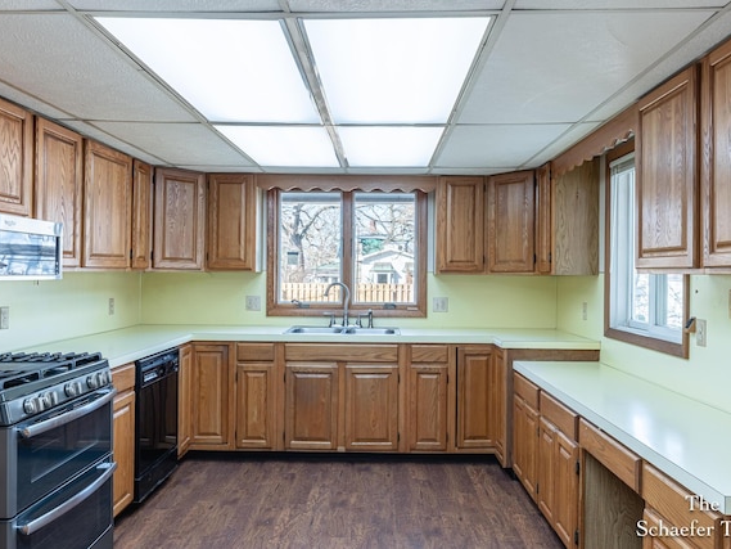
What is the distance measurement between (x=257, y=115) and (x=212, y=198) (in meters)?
1.50

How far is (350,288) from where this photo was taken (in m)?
3.87

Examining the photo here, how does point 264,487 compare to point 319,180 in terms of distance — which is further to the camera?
point 319,180

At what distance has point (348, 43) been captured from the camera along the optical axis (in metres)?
1.55

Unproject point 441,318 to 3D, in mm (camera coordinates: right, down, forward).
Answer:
(633, 363, 3787)

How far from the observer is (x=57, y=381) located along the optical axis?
186cm

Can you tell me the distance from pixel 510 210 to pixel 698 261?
1.82 metres

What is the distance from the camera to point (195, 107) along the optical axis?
6.99 ft

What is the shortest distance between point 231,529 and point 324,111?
2.22 meters

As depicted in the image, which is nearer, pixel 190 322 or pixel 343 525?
pixel 343 525

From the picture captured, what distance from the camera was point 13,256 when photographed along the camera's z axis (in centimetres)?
199

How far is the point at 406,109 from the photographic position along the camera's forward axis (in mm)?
2125

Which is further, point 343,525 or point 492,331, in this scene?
point 492,331

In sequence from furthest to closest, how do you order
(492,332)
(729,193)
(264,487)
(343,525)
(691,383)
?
(492,332)
(264,487)
(343,525)
(691,383)
(729,193)

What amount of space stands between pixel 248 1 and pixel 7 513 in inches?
75.5

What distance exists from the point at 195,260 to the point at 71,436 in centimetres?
175

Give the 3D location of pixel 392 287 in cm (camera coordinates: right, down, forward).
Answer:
(23, 11, 386)

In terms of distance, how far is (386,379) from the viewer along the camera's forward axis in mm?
3285

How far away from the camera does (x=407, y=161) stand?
309cm

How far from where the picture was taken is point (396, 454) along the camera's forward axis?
3.36m

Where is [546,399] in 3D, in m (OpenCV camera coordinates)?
(0.95, 0.65, 2.38)

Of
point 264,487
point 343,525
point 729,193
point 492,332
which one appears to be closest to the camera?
point 729,193

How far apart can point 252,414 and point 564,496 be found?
2.12 metres
